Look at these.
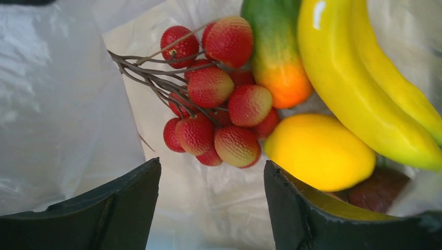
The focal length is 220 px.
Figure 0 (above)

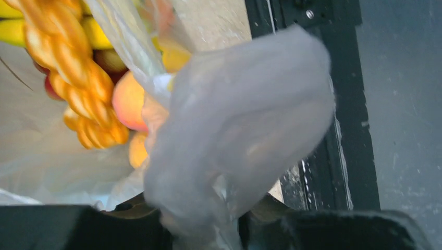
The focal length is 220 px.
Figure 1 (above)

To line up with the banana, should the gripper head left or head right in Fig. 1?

left

